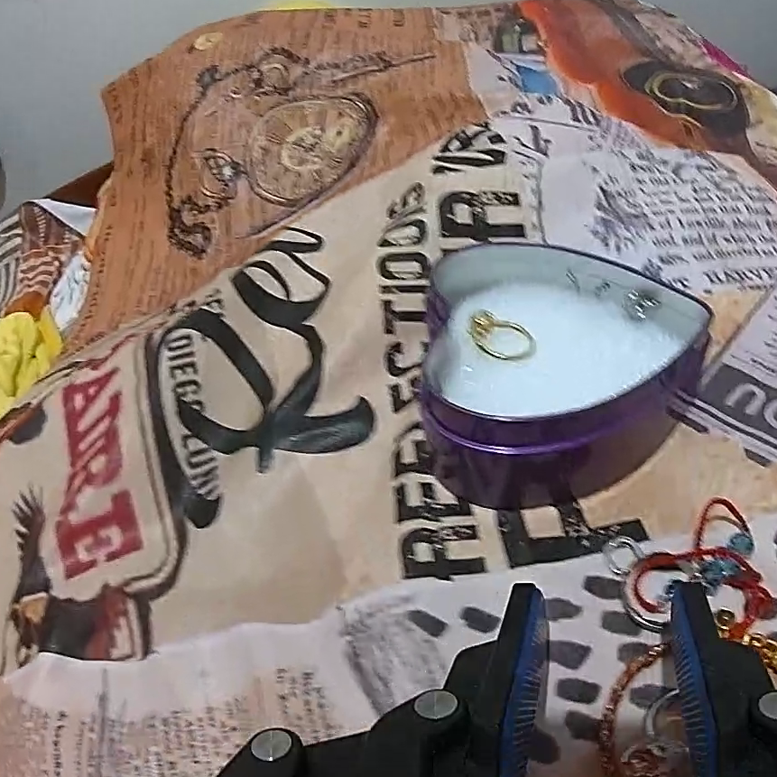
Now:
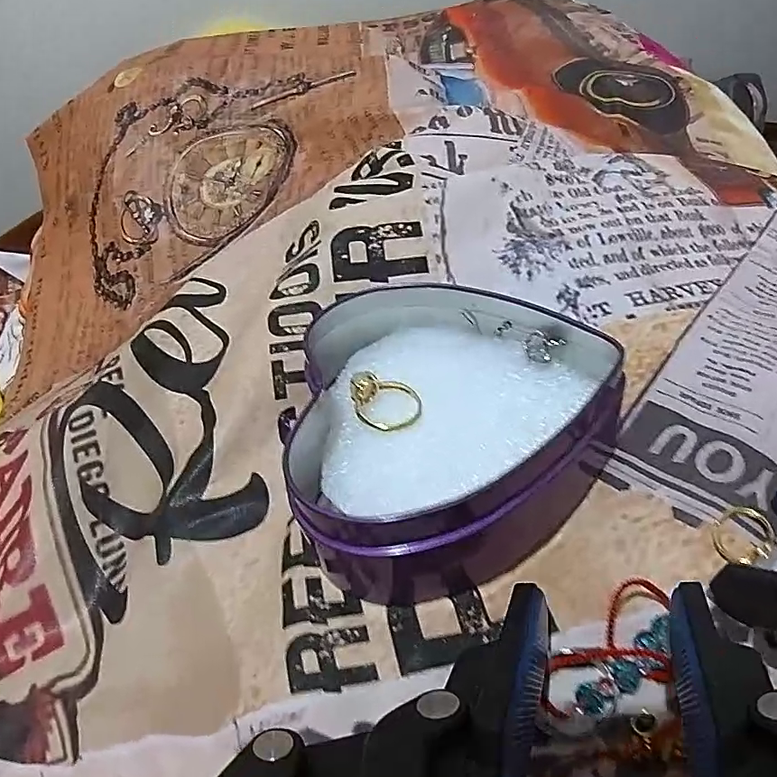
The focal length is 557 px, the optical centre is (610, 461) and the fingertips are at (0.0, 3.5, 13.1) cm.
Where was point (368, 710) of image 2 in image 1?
[476, 599]
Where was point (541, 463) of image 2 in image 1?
[638, 399]
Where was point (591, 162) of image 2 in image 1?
[668, 155]
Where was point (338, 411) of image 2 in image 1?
[456, 344]
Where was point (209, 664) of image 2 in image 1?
[311, 559]
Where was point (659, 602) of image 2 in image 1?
[734, 525]
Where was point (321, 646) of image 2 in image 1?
[434, 540]
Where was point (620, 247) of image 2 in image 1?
[697, 232]
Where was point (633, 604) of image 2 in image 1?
[713, 525]
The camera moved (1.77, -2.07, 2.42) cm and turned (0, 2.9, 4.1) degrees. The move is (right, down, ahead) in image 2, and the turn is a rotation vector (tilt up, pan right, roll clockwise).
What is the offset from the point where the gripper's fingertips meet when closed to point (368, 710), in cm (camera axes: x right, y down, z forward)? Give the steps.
Match in image 1: (476, 599)
Lens distortion: too large to triangulate
Estimated depth ≈ 11.2 cm
Right of the camera ≈ -5.7 cm
Down from the camera ≈ 5.8 cm
From the fingertips = (right, down, depth) - fingertips = (-5.7, 5.8, 11.2) - (0.0, 3.5, 13.1) = (-5.7, 2.3, -1.9) cm
Between the fingers? no
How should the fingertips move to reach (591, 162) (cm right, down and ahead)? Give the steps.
Match in image 1: (668, 155)
Lens distortion: too large to triangulate
Estimated depth ≈ 27.2 cm
Right of the camera ≈ -1.1 cm
Down from the camera ≈ -16.3 cm
From the fingertips = (right, down, depth) - fingertips = (-1.1, -16.3, 27.2) - (0.0, 3.5, 13.1) = (-1.1, -19.8, 14.1) cm
Between the fingers? no
